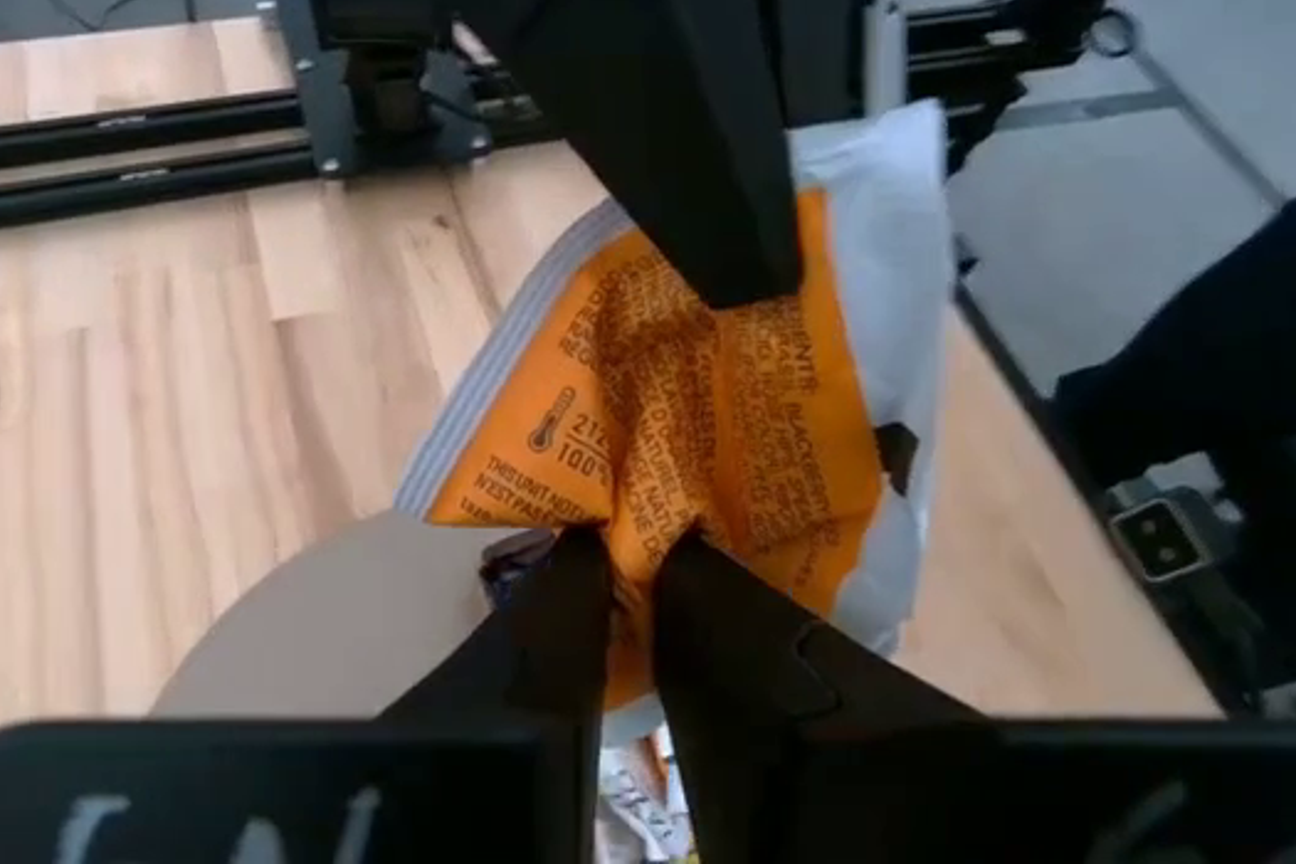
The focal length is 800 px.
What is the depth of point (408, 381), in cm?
50.4
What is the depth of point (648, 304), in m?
0.10
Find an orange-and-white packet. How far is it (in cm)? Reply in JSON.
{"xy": [652, 415], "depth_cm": 9.9}
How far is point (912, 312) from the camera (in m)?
0.09
